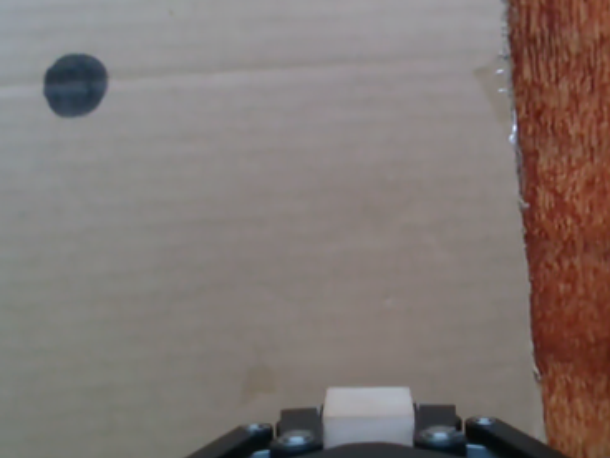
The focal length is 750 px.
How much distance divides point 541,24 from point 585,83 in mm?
29

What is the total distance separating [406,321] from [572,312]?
2.63 inches

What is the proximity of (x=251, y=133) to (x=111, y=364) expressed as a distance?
0.310 ft

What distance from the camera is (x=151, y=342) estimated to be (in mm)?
273

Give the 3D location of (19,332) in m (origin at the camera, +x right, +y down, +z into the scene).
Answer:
(-0.098, 0.036, 0.272)

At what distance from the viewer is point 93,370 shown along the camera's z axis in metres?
0.273

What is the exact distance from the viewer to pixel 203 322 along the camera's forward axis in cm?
27.3

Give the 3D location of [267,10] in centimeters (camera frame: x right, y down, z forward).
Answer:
(-1.3, -7.8, 26.8)

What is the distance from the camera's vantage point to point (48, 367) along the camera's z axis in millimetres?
273

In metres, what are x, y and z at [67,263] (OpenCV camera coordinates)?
(-0.082, 0.012, 0.271)

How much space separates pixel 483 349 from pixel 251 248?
0.310 feet

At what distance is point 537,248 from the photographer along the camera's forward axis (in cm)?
28.3

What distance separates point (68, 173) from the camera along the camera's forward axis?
0.270 metres

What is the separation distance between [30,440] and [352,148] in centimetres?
15.1

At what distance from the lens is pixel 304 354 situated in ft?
0.900

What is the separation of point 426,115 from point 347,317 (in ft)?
0.262

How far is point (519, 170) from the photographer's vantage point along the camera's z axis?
0.917 feet

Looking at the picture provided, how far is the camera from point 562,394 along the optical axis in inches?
11.23
